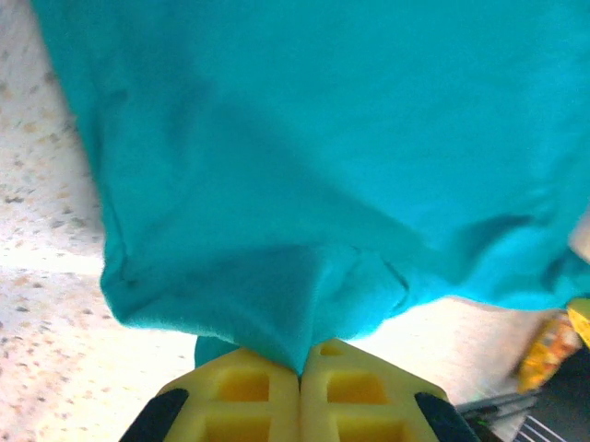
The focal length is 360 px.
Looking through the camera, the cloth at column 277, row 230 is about 0.191 m away.
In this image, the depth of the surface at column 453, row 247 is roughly 0.295 m.
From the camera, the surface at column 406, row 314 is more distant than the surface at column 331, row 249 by 0.086 m.
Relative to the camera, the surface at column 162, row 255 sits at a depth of 0.157 m.
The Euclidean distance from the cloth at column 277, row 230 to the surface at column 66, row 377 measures 0.117 m.
